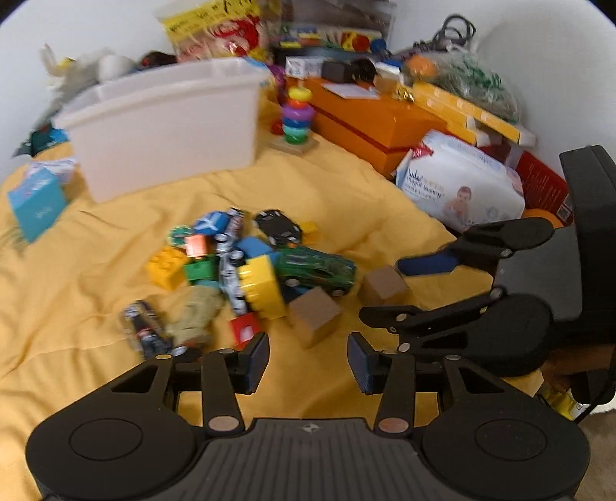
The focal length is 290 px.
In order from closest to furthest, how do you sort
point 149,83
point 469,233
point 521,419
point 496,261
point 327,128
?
point 521,419
point 496,261
point 469,233
point 149,83
point 327,128

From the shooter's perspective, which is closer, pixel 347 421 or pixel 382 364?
pixel 347 421

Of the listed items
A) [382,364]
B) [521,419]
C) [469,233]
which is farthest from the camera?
[469,233]

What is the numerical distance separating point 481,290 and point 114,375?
350 mm

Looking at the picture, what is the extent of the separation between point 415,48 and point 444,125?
0.803ft

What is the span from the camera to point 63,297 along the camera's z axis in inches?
8.04

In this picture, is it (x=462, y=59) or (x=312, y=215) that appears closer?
(x=312, y=215)

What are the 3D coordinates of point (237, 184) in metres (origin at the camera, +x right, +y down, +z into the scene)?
(-0.091, -0.117, 0.354)

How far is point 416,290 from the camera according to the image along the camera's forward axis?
0.260 m

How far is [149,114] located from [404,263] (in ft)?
1.035

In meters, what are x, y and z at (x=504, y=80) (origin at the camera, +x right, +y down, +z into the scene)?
(0.332, -0.327, 0.314)

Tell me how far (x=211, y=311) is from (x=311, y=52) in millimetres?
597

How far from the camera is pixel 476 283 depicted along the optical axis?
269mm

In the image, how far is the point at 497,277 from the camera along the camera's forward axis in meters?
0.148

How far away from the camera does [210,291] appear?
221mm

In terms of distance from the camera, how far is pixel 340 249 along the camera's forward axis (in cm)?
28.2

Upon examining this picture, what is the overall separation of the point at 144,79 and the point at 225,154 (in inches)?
8.46

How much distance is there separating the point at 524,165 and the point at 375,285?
44.7cm

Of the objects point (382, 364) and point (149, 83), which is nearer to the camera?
point (382, 364)

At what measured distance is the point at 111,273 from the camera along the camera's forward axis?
23.7 centimetres

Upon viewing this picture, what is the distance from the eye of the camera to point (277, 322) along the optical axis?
0.228 m

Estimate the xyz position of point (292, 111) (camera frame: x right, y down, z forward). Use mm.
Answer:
(-23, -247, 387)

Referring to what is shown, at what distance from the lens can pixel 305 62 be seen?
43.1cm
